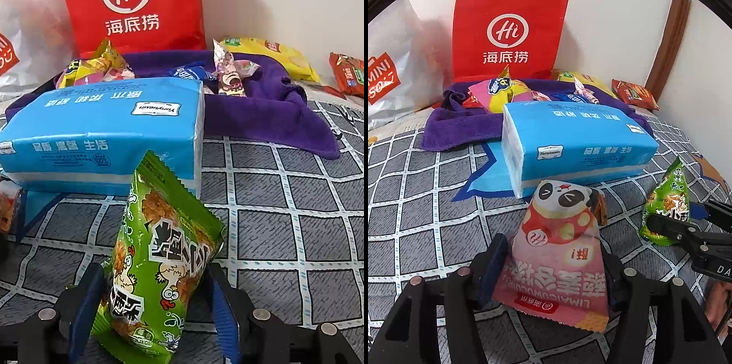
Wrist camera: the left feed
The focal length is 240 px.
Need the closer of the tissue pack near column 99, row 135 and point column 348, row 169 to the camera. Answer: the tissue pack near column 99, row 135
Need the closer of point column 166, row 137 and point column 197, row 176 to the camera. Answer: point column 166, row 137
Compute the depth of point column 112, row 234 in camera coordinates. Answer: 0.140 m
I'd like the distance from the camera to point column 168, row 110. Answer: 0.134 m
